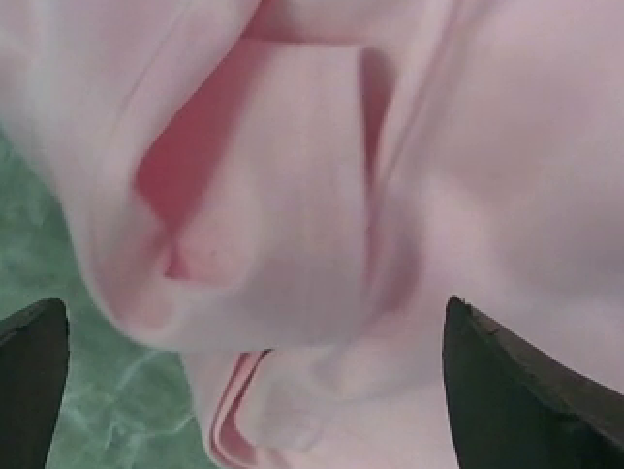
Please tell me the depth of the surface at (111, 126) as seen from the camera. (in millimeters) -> 181 millimetres
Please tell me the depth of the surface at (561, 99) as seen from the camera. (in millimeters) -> 176 millimetres
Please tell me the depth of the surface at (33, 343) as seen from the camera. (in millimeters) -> 127 millimetres
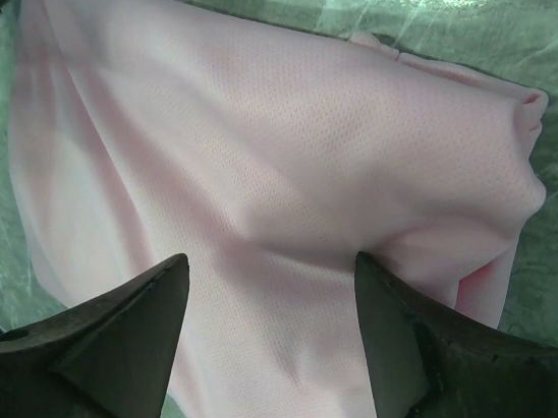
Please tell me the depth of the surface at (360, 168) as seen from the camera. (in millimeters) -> 124 millimetres
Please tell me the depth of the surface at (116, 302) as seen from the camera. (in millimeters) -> 96 millimetres
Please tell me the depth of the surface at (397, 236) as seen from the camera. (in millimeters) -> 131 millimetres
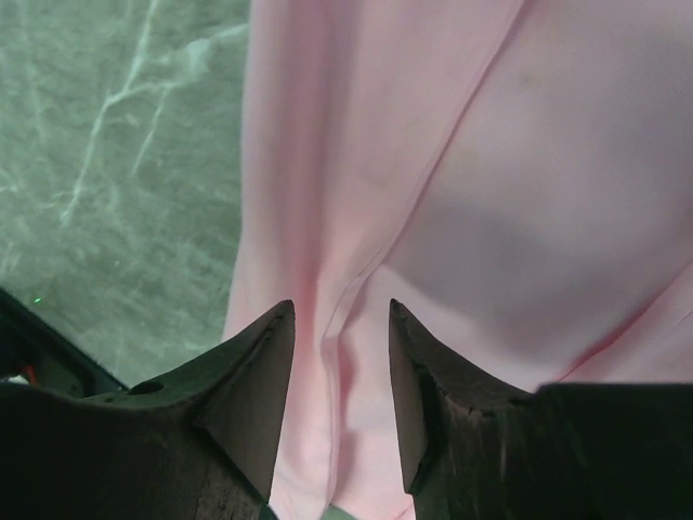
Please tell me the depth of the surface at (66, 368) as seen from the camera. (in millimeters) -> 342 millimetres
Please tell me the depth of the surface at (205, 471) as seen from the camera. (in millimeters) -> 65 millimetres
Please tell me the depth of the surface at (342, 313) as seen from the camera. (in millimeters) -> 199 millimetres
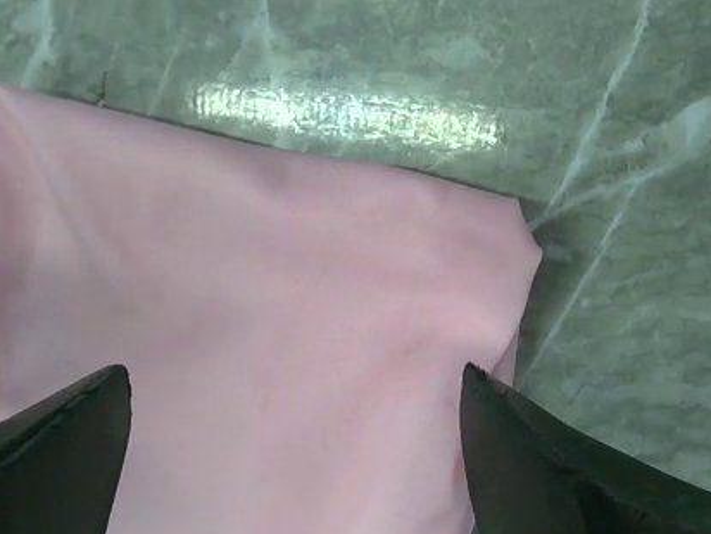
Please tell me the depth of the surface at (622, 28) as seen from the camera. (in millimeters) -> 216 millimetres
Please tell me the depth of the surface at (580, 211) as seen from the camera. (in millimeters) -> 227 millimetres
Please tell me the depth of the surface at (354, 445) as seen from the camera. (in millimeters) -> 239 millimetres
